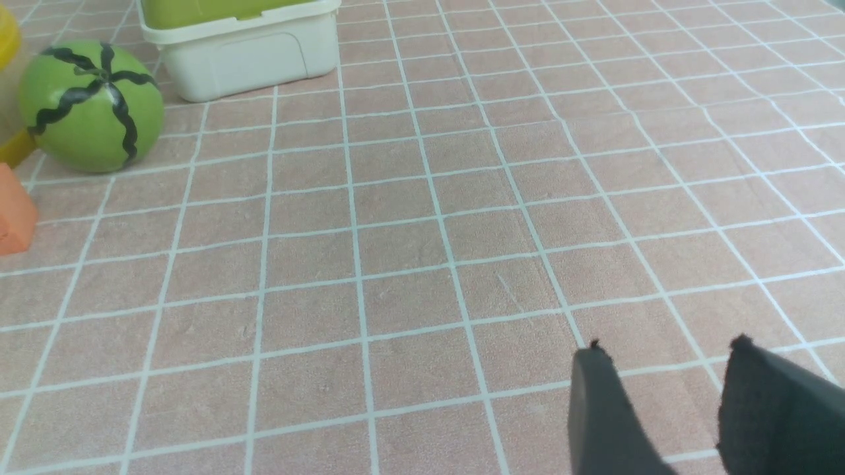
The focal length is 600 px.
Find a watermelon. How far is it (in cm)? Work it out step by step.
Pixel: (91, 105)
Edge pixels: (35, 140), (146, 69)
Size in pixels = sqrt((146 - 35)^2 + (140 - 69)^2) = 132 px
Physical size ≈ 7.8 cm
Distance = focal length * physical size / size in pixels = 600 * 7.8 / 132 = 35.5 cm
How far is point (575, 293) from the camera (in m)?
0.279
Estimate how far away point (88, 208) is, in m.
0.369
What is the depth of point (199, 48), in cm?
42.4
